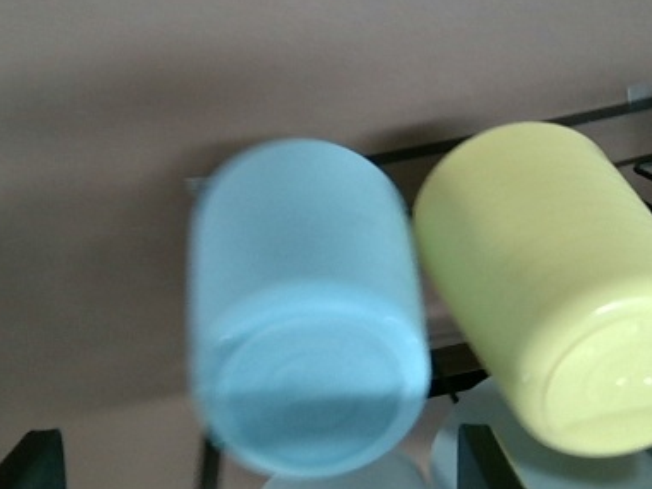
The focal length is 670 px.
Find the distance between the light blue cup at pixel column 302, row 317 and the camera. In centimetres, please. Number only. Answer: 17.3
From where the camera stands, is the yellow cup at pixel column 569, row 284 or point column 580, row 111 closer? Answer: yellow cup at pixel column 569, row 284
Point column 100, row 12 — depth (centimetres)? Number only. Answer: 27.1
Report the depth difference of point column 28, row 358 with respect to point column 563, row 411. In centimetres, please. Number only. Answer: 15.3
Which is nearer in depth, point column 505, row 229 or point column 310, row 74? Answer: point column 505, row 229
